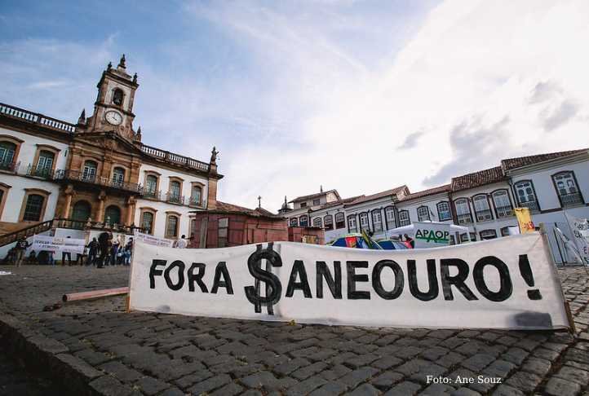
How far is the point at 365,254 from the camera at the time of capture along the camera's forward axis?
355 centimetres

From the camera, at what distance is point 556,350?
7.67 feet

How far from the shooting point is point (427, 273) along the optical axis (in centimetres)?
329

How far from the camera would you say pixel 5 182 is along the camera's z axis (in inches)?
731

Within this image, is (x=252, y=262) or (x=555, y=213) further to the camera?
(x=555, y=213)

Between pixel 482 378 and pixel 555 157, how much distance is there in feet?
85.4

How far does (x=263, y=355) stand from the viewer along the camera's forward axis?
2426 mm

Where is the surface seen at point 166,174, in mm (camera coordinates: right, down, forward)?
(-13229, -2394, 26938)

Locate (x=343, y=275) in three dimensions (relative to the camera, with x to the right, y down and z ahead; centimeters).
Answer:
(65, 105, 352)

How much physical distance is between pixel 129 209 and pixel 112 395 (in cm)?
2535

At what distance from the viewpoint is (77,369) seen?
204 cm

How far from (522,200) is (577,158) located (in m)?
4.26

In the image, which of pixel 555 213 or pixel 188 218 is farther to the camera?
pixel 188 218

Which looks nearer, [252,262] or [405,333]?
[405,333]

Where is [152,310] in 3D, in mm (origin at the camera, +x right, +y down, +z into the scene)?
(-2300, 1812, 4227)

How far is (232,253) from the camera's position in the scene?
13.4 feet

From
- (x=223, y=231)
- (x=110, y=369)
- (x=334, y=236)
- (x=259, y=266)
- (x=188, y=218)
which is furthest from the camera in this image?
(x=334, y=236)

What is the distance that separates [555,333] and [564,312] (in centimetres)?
24

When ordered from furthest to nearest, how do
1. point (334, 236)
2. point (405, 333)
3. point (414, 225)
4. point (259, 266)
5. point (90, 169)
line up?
point (334, 236)
point (90, 169)
point (414, 225)
point (259, 266)
point (405, 333)

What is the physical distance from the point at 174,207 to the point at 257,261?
2530 centimetres

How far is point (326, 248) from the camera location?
144 inches

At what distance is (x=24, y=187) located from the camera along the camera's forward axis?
62.9 feet

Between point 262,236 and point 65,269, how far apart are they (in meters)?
10.6
